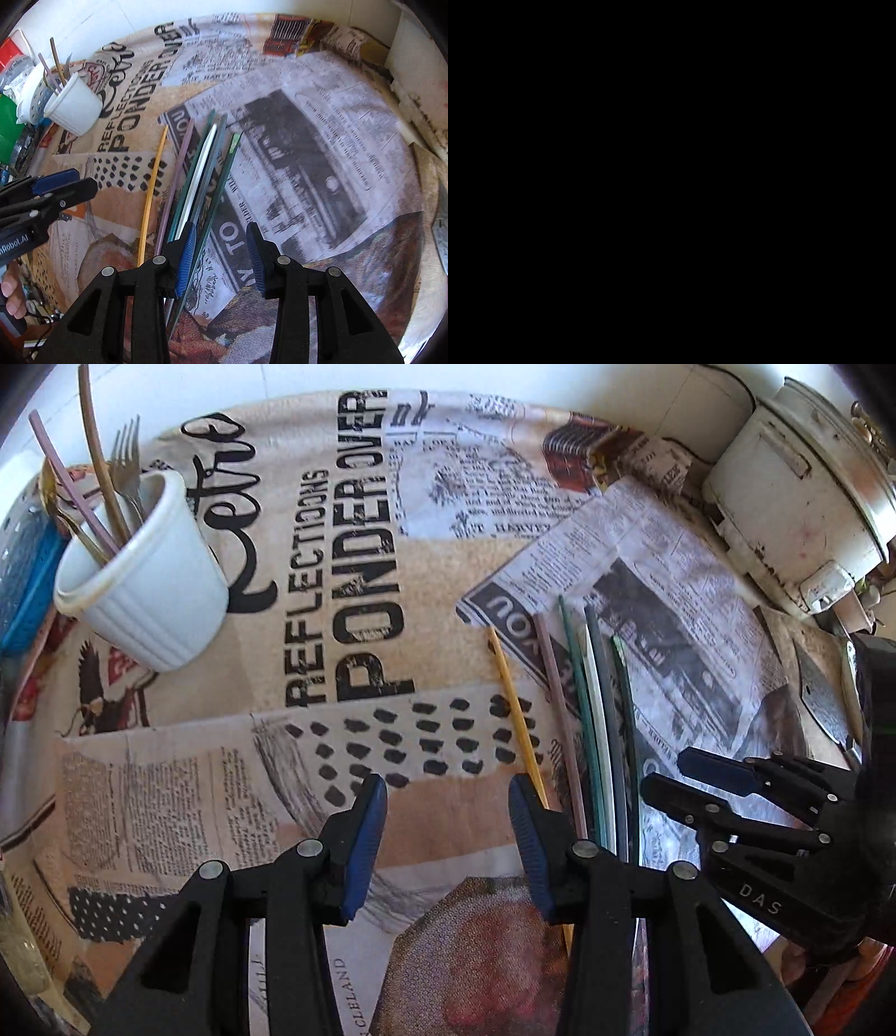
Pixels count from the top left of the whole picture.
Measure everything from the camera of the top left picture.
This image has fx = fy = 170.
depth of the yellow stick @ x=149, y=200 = 16.0 centimeters.
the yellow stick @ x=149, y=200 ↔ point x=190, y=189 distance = 4.6 centimeters.
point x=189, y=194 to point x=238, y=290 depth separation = 2.7 centimeters.
